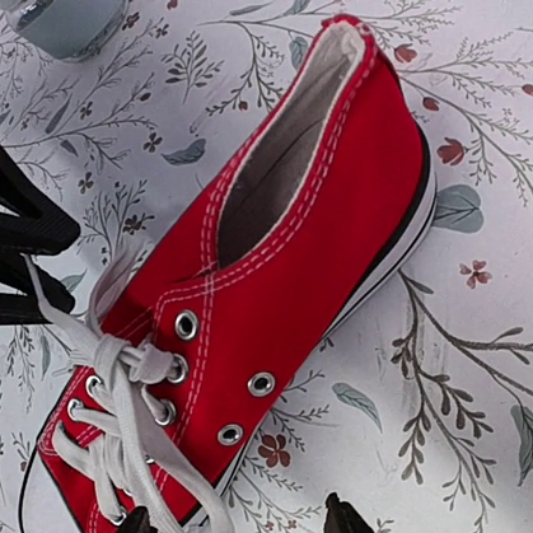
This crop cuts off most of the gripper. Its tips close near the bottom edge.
<question>How much do I need to move up or down, in my own frame, to center the gripper on the grey-lidded jar?</question>
<answer>Up: 15.6 centimeters</answer>
<question>Say whether the arm needs to shift left or right to align with the grey-lidded jar.</question>
<answer>Left</answer>
<question>Along the gripper's forward direction, how far do the fingertips have left to the grey-lidded jar?</question>
<answer>24.5 centimeters</answer>
